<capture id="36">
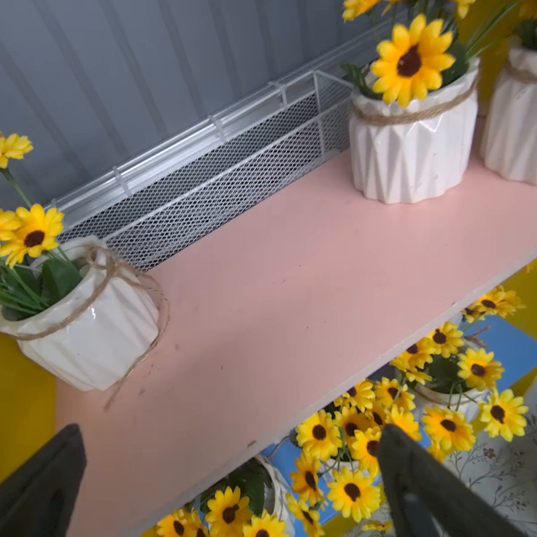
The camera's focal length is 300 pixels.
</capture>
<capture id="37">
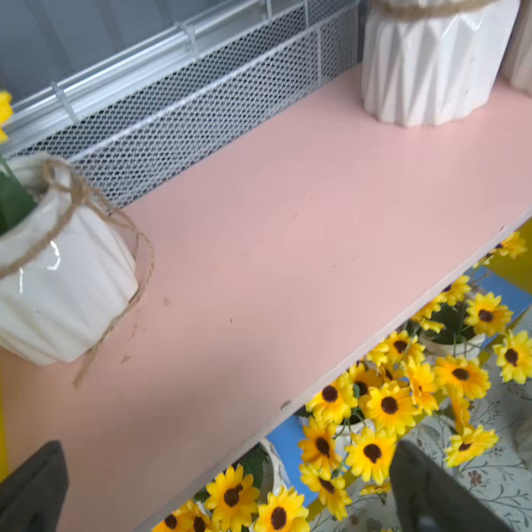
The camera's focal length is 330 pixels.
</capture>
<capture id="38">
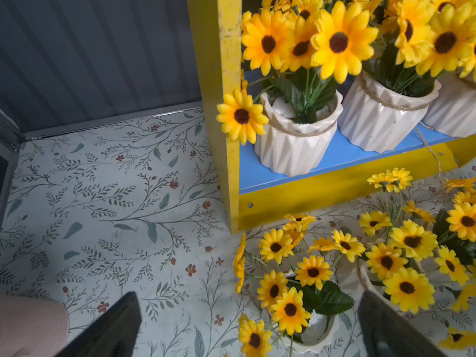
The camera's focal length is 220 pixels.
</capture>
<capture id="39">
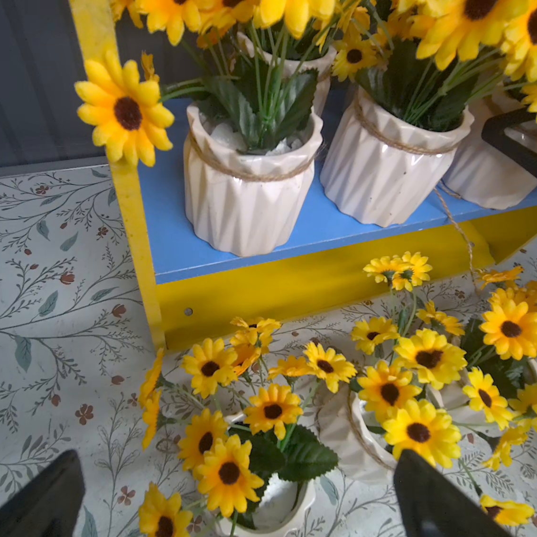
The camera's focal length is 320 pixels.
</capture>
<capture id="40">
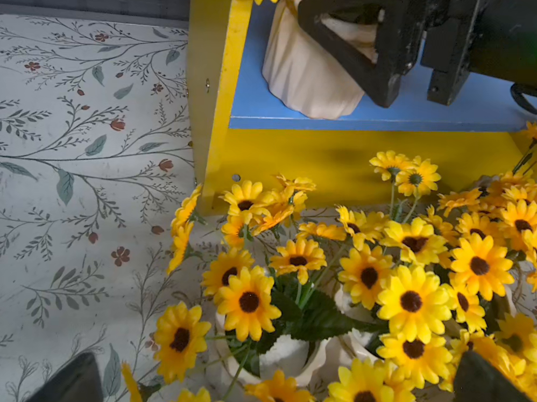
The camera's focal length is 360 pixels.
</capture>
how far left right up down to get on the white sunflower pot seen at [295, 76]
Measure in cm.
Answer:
right: 1 centimeter; up: 2 centimeters
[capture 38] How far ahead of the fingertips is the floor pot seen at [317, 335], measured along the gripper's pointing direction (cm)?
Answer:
9 centimeters
